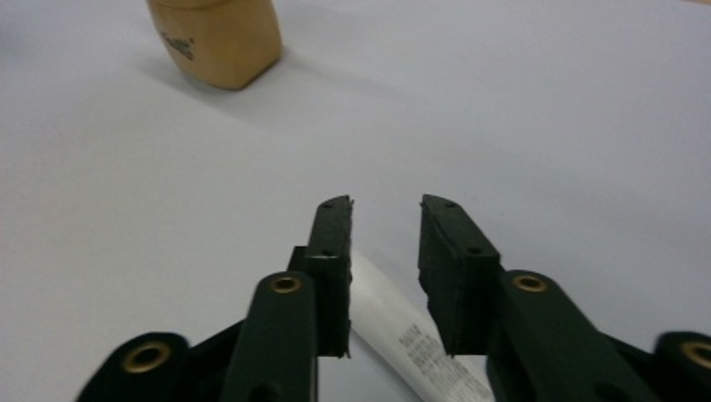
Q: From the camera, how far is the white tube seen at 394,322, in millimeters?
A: 131
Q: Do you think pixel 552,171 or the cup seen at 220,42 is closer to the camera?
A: pixel 552,171
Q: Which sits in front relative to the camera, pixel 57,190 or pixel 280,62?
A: pixel 57,190
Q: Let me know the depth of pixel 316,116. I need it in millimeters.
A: 229
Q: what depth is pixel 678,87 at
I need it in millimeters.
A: 215
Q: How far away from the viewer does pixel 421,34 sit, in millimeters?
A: 270
